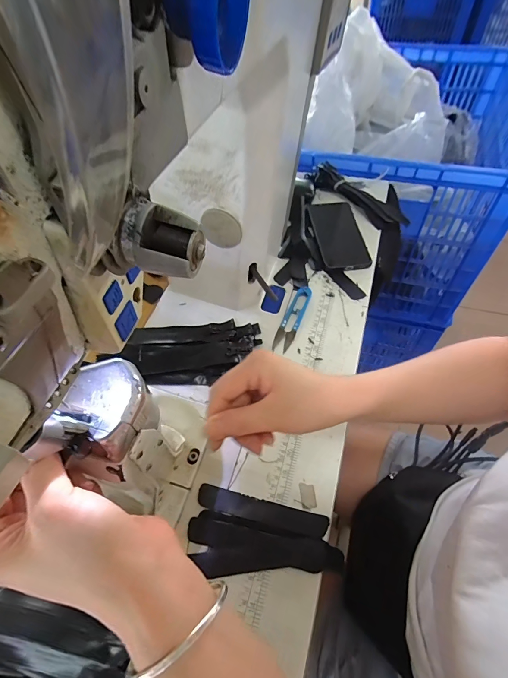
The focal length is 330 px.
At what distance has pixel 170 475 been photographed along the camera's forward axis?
347mm

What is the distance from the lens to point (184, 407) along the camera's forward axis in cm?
39.4

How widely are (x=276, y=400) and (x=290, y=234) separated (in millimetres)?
416

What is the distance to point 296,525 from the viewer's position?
1.061ft

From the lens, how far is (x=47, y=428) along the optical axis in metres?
0.176

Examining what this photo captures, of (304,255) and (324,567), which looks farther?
(304,255)

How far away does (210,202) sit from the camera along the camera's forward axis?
360 mm

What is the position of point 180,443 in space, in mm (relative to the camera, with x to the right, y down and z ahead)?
(-83, 120, 367)

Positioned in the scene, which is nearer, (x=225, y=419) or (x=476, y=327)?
(x=225, y=419)

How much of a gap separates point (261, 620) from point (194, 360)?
28.5cm

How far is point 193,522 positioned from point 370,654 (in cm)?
28.3

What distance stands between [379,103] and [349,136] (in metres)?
0.231

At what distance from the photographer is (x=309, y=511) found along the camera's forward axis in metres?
0.331

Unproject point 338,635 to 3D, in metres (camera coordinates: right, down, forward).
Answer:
(0.107, 0.378, 0.382)

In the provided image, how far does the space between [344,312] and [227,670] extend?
1.355ft

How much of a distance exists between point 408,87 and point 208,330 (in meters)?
0.833

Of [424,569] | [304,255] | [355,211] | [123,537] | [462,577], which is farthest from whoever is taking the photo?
[355,211]

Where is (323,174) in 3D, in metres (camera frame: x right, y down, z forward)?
(0.130, -0.298, 0.653)

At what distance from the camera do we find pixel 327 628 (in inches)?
15.42

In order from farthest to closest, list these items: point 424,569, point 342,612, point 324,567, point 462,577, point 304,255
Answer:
point 304,255, point 342,612, point 424,569, point 324,567, point 462,577

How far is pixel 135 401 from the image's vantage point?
0.725ft

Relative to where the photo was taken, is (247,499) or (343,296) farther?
(343,296)

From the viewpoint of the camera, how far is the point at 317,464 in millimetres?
359
